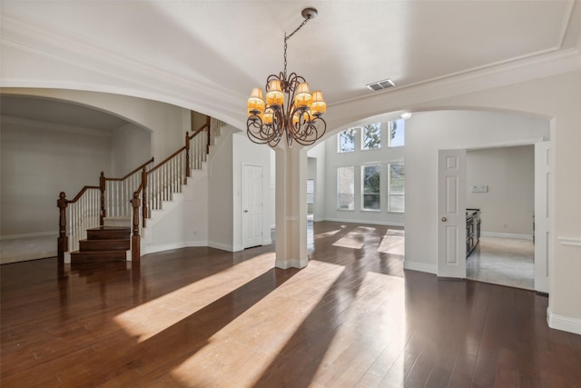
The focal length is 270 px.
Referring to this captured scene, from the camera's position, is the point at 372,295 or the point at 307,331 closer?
the point at 307,331

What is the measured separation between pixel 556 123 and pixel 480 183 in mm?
6963

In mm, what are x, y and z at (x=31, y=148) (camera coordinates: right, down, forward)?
(-7781, -1363, 7988)

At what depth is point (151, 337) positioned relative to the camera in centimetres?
271

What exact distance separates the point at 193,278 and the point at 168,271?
736mm

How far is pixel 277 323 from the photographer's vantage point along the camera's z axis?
2996 mm

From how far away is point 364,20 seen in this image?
2342 millimetres

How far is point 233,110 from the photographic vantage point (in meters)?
4.38

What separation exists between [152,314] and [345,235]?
6.54 m

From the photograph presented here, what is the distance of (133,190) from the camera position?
727 cm

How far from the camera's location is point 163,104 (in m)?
7.49

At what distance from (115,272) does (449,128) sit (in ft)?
21.8

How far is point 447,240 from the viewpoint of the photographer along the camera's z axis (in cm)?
460

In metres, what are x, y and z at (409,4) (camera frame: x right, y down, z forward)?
(0.96, -1.53, 2.14)

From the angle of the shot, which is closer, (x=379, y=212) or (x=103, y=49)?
(x=103, y=49)

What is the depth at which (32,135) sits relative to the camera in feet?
26.3

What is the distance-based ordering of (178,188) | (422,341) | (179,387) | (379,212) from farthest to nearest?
(379,212) → (178,188) → (422,341) → (179,387)

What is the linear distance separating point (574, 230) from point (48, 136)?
477 inches

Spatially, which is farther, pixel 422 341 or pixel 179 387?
pixel 422 341

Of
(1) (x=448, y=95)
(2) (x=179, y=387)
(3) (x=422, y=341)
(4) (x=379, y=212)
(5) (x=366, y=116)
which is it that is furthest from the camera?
(4) (x=379, y=212)

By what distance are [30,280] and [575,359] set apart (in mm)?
7162

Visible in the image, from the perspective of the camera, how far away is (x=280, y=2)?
2.13m

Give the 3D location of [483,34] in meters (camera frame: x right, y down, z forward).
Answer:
(1.86, -1.54, 2.57)
